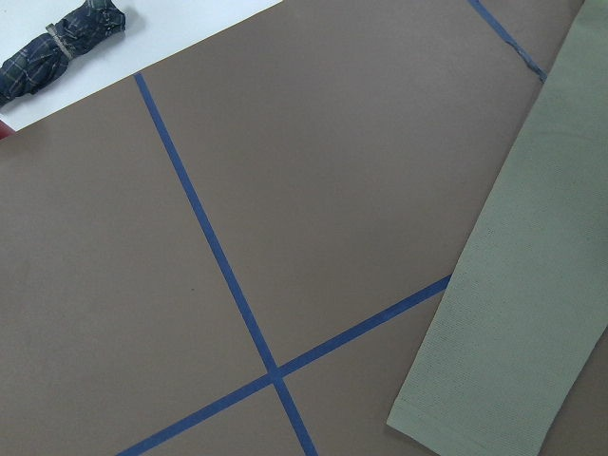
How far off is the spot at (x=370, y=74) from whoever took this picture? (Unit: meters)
0.507 m
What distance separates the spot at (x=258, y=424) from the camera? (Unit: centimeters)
40.0 cm
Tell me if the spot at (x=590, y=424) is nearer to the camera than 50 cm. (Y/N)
Y
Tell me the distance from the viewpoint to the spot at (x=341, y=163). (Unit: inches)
18.7 in
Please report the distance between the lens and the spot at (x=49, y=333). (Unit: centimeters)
44.7 cm
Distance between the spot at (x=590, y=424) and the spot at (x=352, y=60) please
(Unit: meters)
0.433 m
